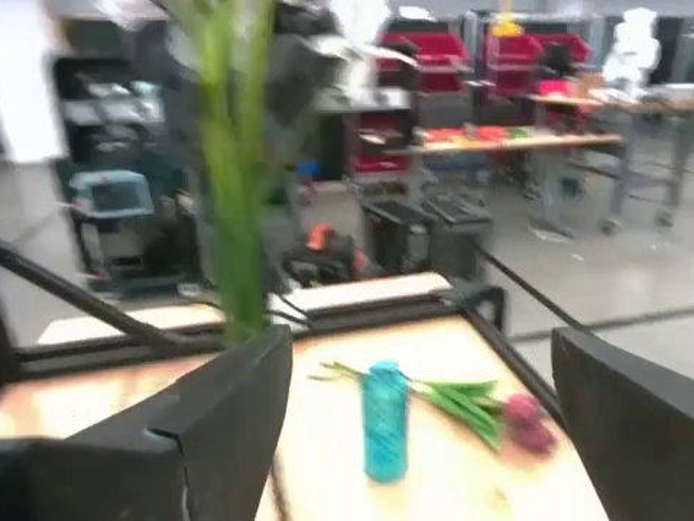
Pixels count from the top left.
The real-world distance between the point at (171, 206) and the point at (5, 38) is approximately 336.2 centimeters.
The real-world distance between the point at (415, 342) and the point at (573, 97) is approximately 364.7 centimeters.
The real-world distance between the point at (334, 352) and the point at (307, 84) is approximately 57.9 centimeters.
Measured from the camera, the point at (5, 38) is 466.7 centimeters away.
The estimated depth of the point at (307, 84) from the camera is 21.9 centimeters.
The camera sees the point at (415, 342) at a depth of 76.2 centimeters.
